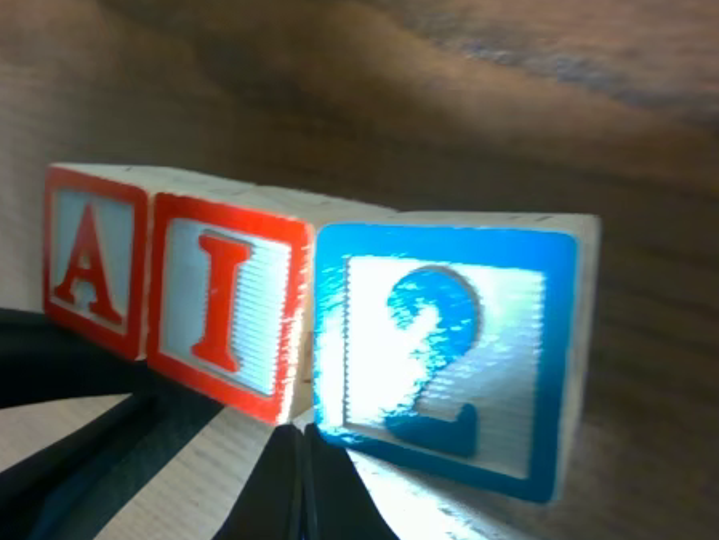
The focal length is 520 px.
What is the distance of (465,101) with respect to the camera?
0.278 feet

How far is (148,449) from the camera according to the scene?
100 millimetres

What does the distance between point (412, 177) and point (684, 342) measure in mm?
46

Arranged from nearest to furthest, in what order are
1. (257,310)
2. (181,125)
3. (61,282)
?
(257,310) < (61,282) < (181,125)

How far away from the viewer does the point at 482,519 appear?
0.304 ft

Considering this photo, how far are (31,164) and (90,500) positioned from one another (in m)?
0.100

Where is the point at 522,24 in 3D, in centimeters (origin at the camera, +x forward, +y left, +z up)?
(8.0, -2.4, 3.6)

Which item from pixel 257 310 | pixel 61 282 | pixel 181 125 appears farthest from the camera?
pixel 181 125

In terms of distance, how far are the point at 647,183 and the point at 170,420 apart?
92 millimetres

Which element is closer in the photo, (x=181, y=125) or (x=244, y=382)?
(x=244, y=382)

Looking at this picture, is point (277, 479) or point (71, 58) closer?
point (277, 479)

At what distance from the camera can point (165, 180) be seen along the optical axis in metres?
0.087

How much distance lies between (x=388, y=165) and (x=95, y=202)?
5.1cm

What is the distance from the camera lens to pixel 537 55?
8.0 cm

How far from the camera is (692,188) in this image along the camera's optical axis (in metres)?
0.074

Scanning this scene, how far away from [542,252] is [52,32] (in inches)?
5.46

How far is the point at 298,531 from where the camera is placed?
6.4 cm

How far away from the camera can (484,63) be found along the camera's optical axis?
83 mm

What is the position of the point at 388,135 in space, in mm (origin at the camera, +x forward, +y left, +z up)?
(91, -5, 23)

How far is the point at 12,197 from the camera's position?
147 mm

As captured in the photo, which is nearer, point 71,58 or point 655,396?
point 655,396

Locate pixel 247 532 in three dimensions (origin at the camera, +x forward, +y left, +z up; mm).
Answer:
(59, 13, -31)
